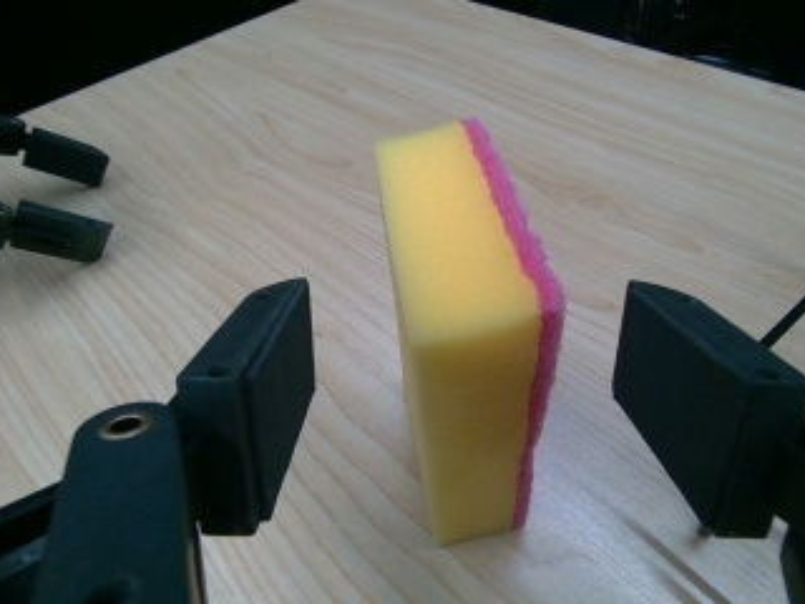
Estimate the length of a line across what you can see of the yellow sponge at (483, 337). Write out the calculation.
True size ≈ 12.2 cm
Edges: (457, 121), (507, 529)
Size in the image = √((507 − 457)² + (529 − 121)²) = 411 px
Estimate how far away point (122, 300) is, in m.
0.263
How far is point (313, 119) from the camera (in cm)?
36.5
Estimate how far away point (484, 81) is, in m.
0.381
